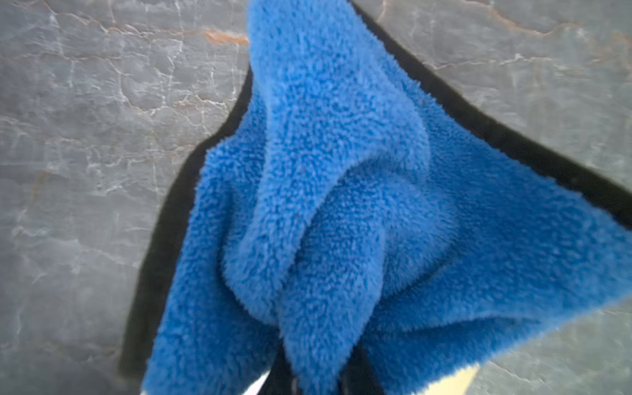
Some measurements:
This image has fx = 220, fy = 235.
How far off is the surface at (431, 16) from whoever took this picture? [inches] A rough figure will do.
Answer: 5 inches.
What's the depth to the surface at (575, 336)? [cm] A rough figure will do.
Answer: 14 centimetres.
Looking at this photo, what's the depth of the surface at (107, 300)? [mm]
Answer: 123 millimetres.
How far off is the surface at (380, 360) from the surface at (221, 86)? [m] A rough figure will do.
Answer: 0.14 metres.
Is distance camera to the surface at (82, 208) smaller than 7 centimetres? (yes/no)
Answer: No.
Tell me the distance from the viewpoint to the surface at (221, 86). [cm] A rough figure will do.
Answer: 12 centimetres.
